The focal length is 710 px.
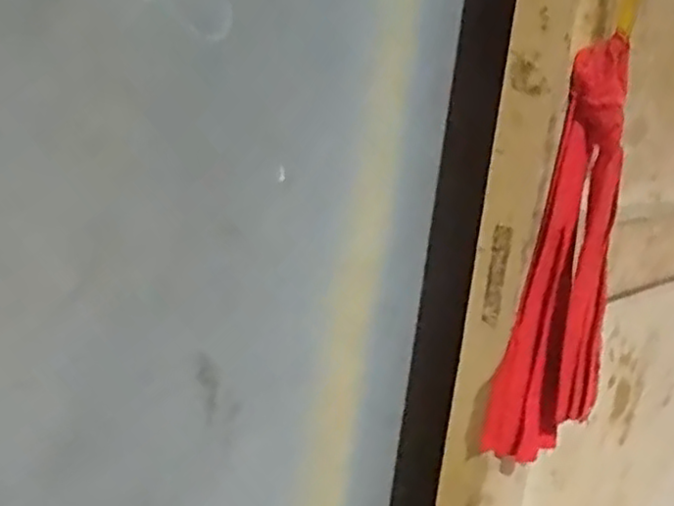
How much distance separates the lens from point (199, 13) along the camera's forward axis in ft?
1.19

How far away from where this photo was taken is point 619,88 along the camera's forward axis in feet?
1.67

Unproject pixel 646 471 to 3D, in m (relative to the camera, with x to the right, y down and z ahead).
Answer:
(0.408, 0.288, 0.927)

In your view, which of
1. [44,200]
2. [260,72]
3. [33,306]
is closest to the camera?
[44,200]

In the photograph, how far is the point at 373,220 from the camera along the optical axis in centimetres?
54.5

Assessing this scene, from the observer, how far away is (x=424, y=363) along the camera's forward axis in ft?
2.13

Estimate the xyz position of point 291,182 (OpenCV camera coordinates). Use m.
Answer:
(-0.030, -0.046, 0.466)

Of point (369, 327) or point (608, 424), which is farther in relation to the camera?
point (608, 424)

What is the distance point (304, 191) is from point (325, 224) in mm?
35

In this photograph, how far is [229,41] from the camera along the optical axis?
0.39 m

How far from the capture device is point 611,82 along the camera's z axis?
50.7cm

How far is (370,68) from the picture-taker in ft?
1.64

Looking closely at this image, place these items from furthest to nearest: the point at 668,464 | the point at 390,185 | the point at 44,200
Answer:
the point at 668,464, the point at 390,185, the point at 44,200

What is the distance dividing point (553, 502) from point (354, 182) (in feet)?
1.35

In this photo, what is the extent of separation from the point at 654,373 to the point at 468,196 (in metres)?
0.41

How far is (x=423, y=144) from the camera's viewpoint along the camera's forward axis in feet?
1.90

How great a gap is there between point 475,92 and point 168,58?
32.7cm

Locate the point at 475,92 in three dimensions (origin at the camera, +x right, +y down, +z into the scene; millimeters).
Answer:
(118, -136, 603)

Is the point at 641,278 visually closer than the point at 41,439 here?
No

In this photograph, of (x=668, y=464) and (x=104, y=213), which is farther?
(x=668, y=464)

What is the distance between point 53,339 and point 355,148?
0.785ft

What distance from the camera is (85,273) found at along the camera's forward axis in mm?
372

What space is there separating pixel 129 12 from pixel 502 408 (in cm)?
39.4
